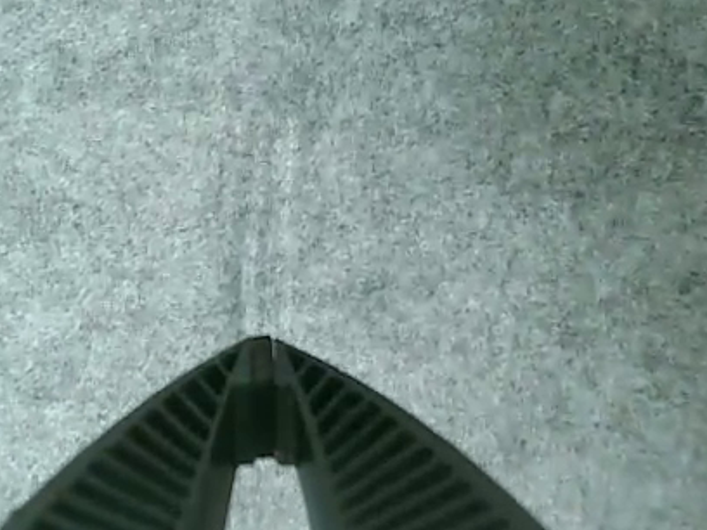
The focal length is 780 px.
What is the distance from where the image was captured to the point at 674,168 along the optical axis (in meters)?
0.230

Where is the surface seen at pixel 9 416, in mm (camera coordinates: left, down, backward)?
(111, 49, -251)

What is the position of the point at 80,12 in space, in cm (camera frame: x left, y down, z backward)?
(8.4, -7.7, -23.3)

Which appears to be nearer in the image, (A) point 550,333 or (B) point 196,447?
(B) point 196,447

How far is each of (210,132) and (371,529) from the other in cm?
16.7

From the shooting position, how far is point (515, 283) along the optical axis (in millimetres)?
236

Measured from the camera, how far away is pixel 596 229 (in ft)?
0.765

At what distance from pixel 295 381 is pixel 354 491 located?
0.027 meters

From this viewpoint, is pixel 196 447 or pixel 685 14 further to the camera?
pixel 685 14

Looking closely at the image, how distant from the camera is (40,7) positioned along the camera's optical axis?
234 millimetres

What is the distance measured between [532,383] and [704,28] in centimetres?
11.3

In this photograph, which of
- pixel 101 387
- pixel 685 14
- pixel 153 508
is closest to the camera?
pixel 153 508

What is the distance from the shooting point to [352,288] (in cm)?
23.9

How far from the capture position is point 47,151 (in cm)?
23.9

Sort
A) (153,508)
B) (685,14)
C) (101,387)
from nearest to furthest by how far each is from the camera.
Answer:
(153,508) < (685,14) < (101,387)

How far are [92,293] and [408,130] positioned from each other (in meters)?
0.111

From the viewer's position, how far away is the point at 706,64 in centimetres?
22.6

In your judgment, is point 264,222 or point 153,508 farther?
point 264,222

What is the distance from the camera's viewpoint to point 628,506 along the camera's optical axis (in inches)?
9.57

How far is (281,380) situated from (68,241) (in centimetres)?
14.6

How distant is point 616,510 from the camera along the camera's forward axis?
0.243 meters

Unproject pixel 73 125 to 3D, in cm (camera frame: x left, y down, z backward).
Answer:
(8.7, -4.3, -23.7)
